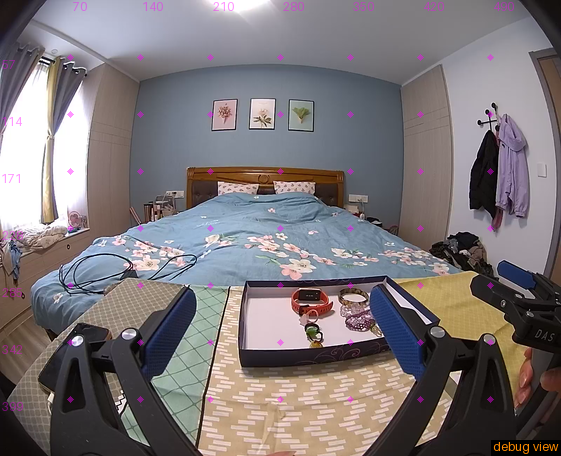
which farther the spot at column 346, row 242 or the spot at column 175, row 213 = the spot at column 175, row 213
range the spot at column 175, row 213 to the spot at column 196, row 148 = 82.8 cm
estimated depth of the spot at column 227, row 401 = 16.4 cm
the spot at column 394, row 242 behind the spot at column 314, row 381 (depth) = 92.1 cm
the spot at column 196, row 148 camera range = 233.0 cm
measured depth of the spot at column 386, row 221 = 261.4 cm
